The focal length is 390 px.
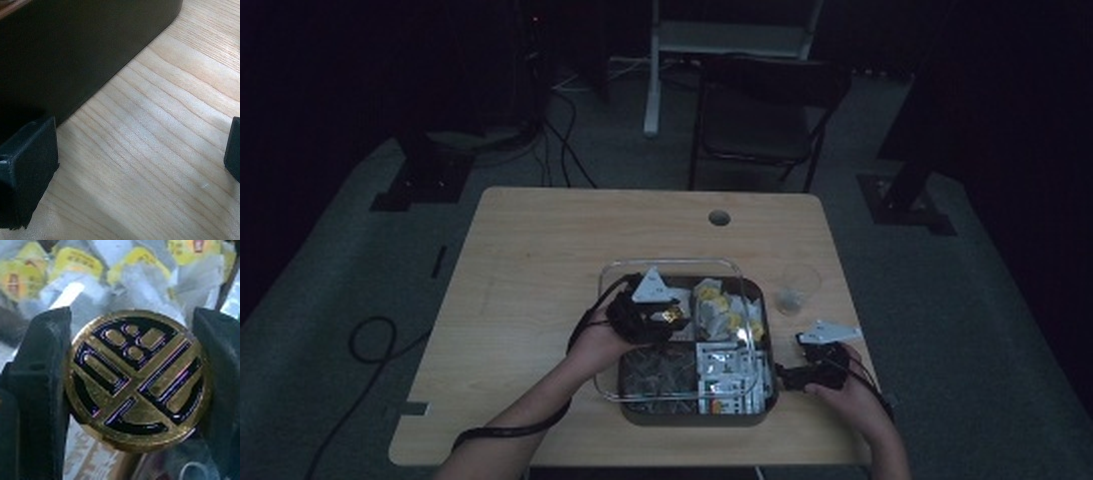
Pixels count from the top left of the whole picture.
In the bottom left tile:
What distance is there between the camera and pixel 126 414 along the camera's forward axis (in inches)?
3.48

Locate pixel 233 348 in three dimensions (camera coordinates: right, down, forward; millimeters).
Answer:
(25, -3, 87)

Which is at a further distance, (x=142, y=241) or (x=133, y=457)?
(x=142, y=241)

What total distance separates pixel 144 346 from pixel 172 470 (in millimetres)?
93

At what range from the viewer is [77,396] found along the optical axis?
90mm

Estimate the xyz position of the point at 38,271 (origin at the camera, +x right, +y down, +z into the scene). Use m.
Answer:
(-0.047, -0.051, 0.217)

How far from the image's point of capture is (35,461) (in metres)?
0.081

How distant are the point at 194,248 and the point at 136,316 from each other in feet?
0.521

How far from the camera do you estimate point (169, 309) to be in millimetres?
189

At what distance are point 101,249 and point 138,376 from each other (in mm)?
151

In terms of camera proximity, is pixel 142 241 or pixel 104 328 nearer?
pixel 104 328

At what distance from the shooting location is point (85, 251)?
0.226 metres

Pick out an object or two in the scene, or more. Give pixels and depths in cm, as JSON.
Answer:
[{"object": "round black-and-gold disc", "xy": [136, 380], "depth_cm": 9.1}]

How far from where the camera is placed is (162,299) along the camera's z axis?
192mm

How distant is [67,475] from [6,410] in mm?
104

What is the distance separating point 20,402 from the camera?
77 mm

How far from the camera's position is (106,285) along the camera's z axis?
221 mm

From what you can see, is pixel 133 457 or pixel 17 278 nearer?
pixel 133 457
